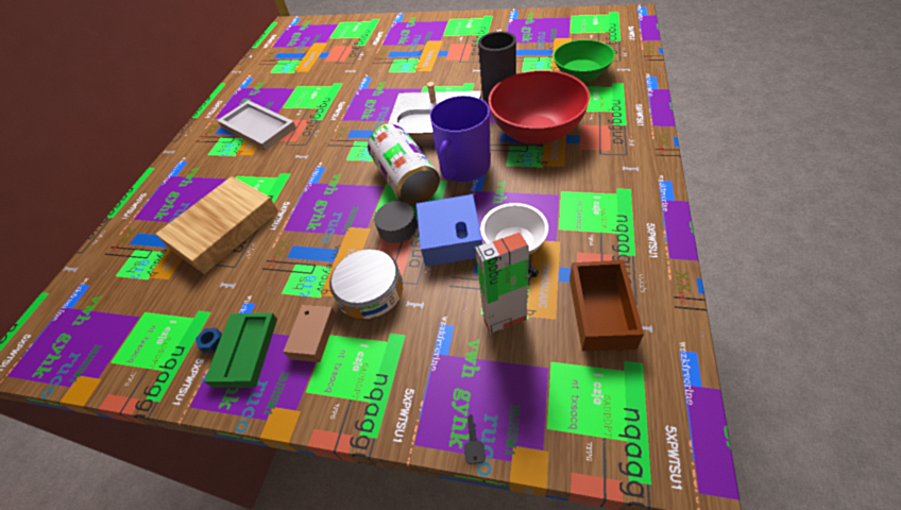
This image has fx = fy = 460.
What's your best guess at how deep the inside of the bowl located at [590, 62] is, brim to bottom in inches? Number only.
1.1
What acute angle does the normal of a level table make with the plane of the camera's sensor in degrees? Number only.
51
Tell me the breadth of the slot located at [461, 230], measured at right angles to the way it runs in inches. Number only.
0.6
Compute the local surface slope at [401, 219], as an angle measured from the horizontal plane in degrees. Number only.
0
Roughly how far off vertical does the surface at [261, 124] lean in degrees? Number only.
90
